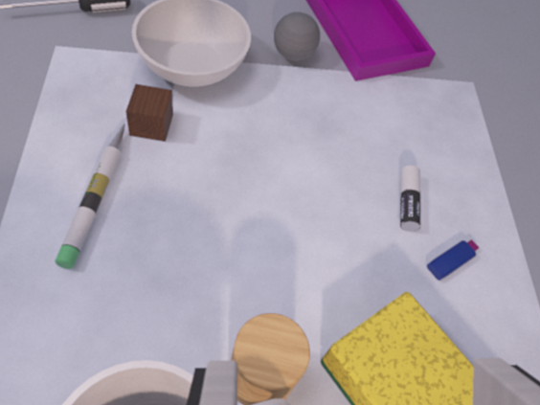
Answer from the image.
Q1. How far does the sponge seen at x=404, y=371 sit from the marker seen at x=90, y=203, in cm? Tell me briefly.
A1. Roughly 22.2 cm in a straight line.

Q2. How far does the cylinder seen at x=269, y=358 sit from the cube seen at x=149, y=112, in cm? Tell me briefly.
A2. Roughly 19.9 cm in a straight line.

Q3. How far does the bowl seen at x=191, y=39 sit from the battery seen at x=410, y=198, in cm? Tell me briefly.
A3. Roughly 23.0 cm in a straight line.

